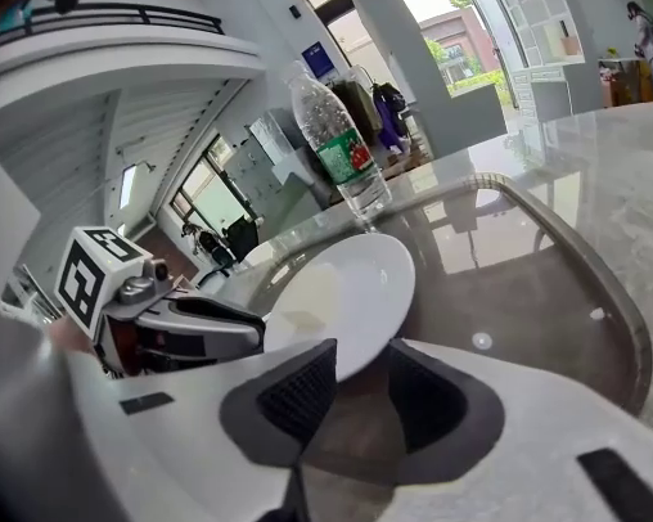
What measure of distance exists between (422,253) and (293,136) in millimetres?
2961

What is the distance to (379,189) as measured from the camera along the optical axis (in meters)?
0.24

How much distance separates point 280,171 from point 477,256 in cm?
297.8

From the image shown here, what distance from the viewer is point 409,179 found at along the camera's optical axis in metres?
0.29

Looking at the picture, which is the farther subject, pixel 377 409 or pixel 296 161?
pixel 296 161

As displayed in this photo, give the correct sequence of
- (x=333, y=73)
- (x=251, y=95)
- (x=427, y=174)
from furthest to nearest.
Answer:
(x=251, y=95) > (x=333, y=73) > (x=427, y=174)

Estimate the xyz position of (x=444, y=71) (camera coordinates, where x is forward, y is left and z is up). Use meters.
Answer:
(1.889, -1.753, 3.018)

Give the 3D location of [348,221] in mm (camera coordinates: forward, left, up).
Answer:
(292, -34, 60)

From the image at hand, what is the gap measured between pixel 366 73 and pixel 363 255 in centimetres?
283.7

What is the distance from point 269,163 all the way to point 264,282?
9.517ft

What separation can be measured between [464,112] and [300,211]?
2.32 meters

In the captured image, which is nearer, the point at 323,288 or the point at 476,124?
the point at 323,288

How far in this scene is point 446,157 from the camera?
0.28m

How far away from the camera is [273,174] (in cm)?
279.3

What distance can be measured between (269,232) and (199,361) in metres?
3.27

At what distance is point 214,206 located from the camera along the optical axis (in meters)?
4.45

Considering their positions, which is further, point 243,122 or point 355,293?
point 243,122

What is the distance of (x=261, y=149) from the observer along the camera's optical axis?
258.2 centimetres

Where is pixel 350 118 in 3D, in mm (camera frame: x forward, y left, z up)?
(205, -25, 177)

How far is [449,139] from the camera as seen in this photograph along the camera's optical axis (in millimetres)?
1091

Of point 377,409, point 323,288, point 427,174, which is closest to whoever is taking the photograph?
point 377,409

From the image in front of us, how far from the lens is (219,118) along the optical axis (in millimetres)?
2766

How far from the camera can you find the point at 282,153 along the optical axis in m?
2.53
